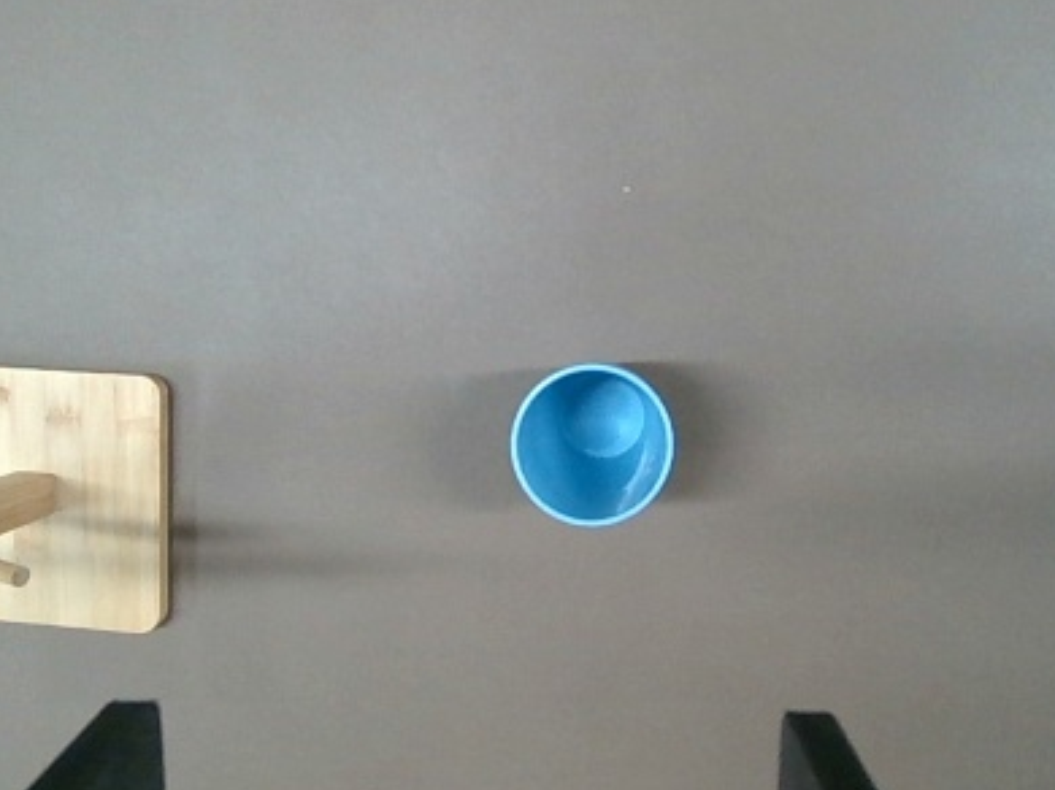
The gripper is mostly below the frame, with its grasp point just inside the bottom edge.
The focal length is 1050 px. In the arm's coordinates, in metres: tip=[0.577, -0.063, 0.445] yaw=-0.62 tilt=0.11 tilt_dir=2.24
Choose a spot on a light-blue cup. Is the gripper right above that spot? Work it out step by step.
Light-blue cup: pixel (593, 431)
Going straight down, the gripper lands at: (606, 437)
Offset right in the picture ≈ -0.007 m
Offset up in the picture ≈ 0.003 m
Picture right, in the arm's axes = (cos(yaw), sin(yaw)) = (cos(-0.62), sin(-0.62)) = (0.814, -0.581)
Picture up, in the arm's axes = (-sin(yaw), cos(yaw)) = (0.581, 0.814)
Move = offset right × picture right + offset up × picture up = -0.007 × (0.814, -0.581) + 0.003 × (0.581, 0.814) = (-0.004, 0.007) m
New position = tip + move = (0.577, -0.063) + (-0.004, 0.007) = (0.573, -0.056) m
Length of the move = √((-0.004)² + 0.007²) = 0.008 m
Lined up (within 0.02 m)? 0.008 < 0.02, so yes
